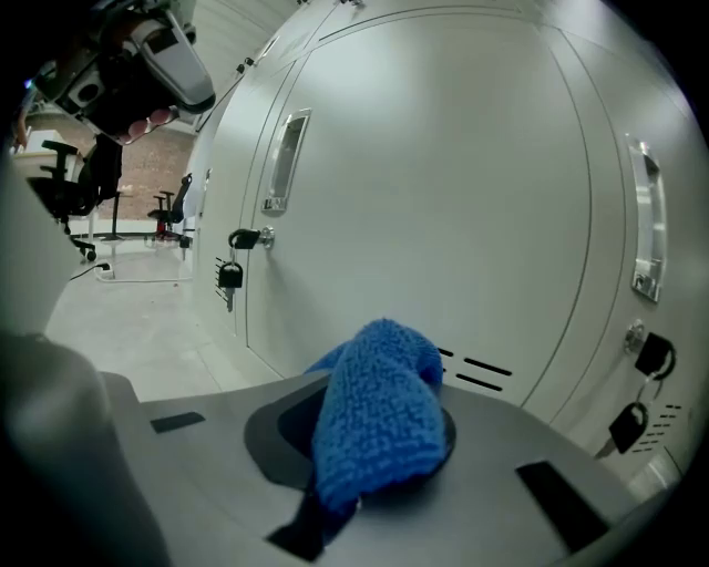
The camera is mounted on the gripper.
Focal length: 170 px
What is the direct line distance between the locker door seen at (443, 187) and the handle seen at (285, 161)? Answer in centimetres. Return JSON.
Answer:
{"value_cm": 13.7}
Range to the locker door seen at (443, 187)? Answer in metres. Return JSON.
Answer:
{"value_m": 0.075}
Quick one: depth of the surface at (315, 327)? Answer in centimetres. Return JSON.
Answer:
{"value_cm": 12.5}
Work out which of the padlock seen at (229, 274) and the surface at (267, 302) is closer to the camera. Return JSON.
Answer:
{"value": "padlock seen at (229, 274)"}
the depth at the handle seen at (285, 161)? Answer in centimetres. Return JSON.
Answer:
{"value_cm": 12.7}
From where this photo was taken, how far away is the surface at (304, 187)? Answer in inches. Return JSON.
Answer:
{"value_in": 4.7}
